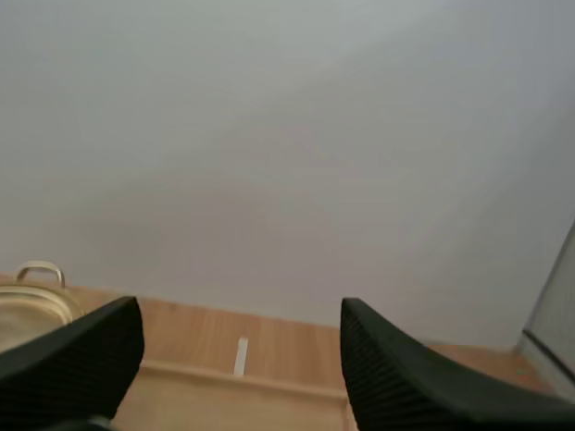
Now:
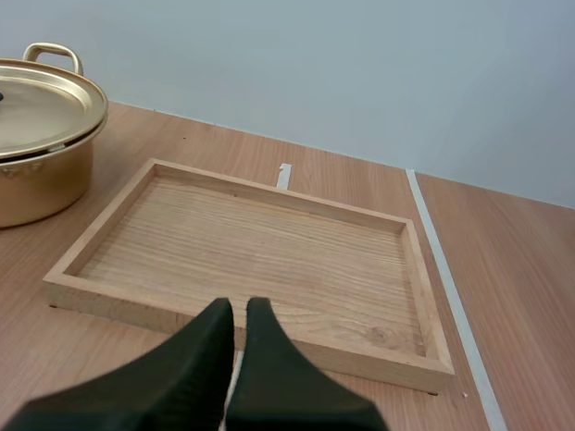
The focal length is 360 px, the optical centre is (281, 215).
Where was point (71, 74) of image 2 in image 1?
[54, 291]
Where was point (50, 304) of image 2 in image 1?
out of view
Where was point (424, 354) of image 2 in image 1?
out of view
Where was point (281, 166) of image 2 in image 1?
[239, 343]
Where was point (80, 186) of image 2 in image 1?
hidden
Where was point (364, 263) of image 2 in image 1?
out of view
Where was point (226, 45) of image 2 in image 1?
[188, 243]
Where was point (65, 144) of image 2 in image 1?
hidden
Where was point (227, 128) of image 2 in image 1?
[190, 305]
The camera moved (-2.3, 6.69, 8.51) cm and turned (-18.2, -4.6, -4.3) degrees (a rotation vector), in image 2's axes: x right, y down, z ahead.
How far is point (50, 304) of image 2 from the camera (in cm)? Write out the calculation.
In image 1: out of view, so can't triangulate
Depth: about 23.0 cm
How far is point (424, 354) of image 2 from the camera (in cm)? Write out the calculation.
In image 1: out of view, so can't triangulate
Depth: about 24.5 cm
